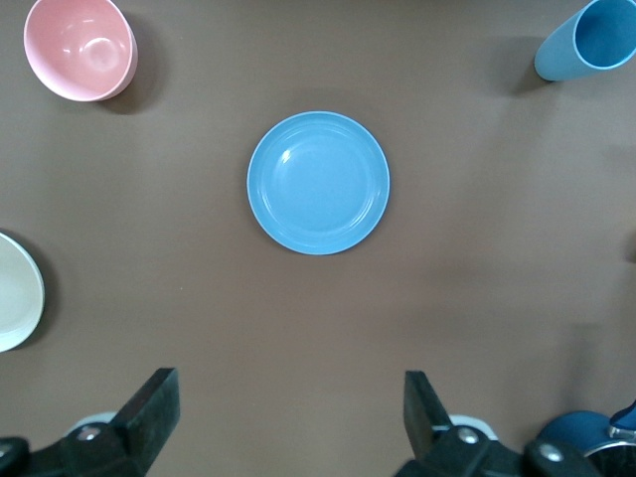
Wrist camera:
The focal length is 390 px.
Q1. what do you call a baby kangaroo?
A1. a joey

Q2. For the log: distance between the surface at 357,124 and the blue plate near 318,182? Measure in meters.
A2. 0.096 m.

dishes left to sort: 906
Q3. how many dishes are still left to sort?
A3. there are 906 dishes left to sort.

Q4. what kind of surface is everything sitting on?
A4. a plain grey-brown surface

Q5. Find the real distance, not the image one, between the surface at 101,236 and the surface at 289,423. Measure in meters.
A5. 0.416 m.

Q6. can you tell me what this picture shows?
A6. a view from above of some colourful dishes and a cup, with dark gripper fingers poking in at the bottom.

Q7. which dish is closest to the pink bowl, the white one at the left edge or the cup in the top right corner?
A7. the white dish at the left edge is closer to the pink bowl.

